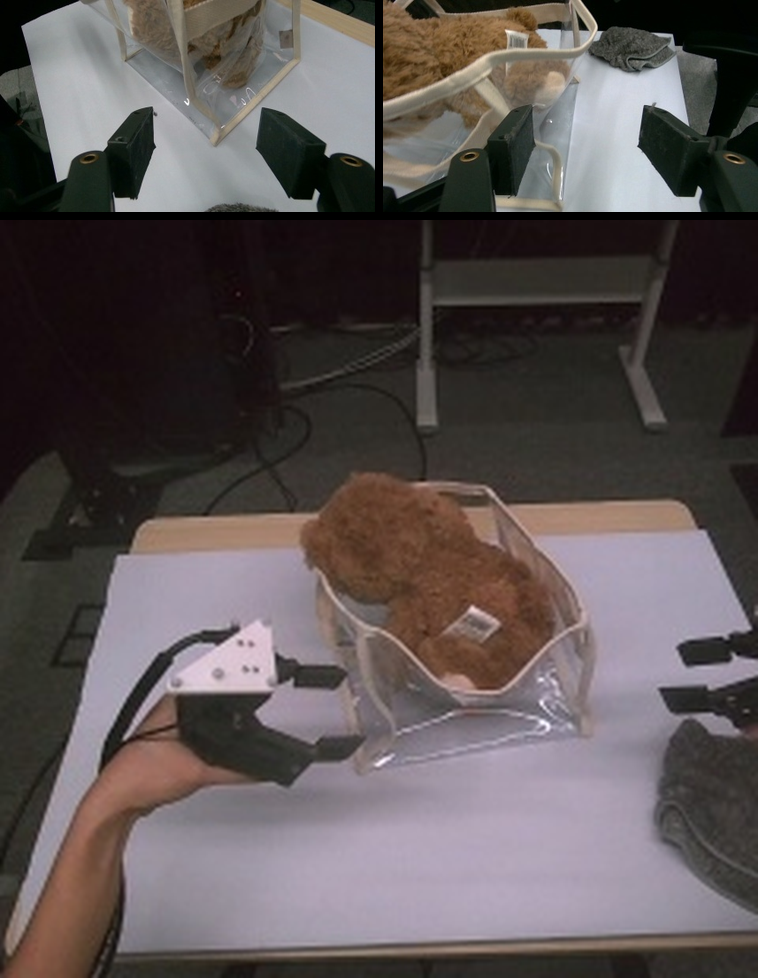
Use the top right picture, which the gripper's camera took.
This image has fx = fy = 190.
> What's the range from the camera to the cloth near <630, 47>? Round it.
About 42 centimeters
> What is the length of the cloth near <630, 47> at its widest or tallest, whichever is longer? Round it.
About 16 centimeters
